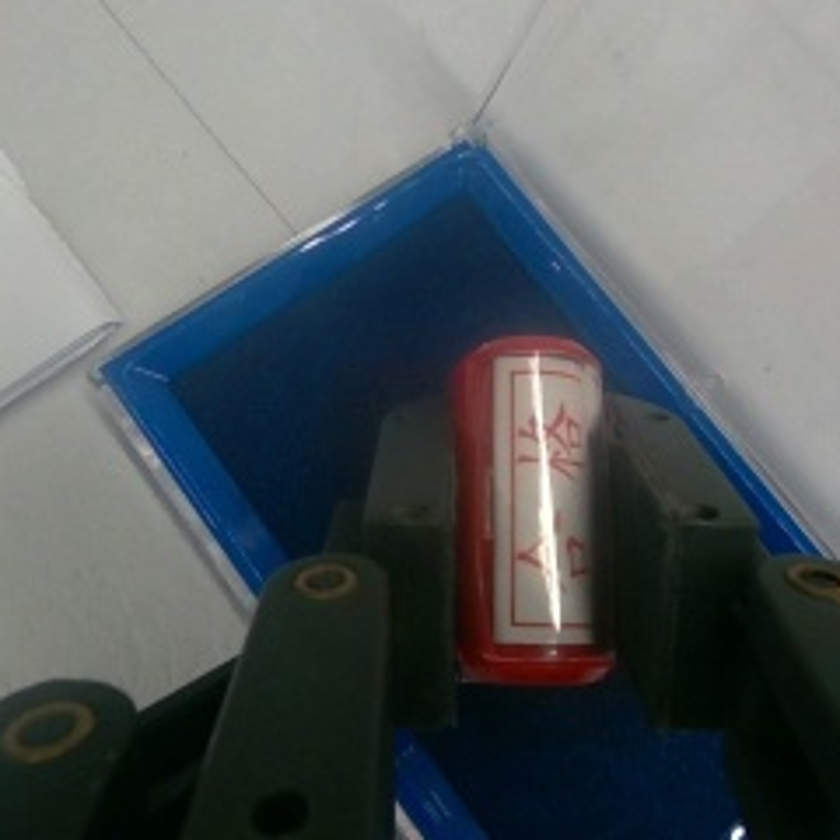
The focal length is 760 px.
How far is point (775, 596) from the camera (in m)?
0.067
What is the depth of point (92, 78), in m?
0.162
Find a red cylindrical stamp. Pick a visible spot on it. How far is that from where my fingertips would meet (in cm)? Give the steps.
Where the fingertips would meet: pixel (517, 463), depth: about 11.2 cm
Red cylindrical stamp: pixel (526, 379), depth: about 9.5 cm
Forward = object depth - fingertip depth = 9.5 - 11.2 = -1.7 cm
Right of the fingertips: about 0.0 cm
Down from the fingertips: about -1.1 cm
Total distance = sqrt(forward^2 + right^2 + down^2) = sqrt((-1.7)^2 + 0.0^2 + (-1.1)^2) = 2.0 cm
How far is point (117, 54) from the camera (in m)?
0.164
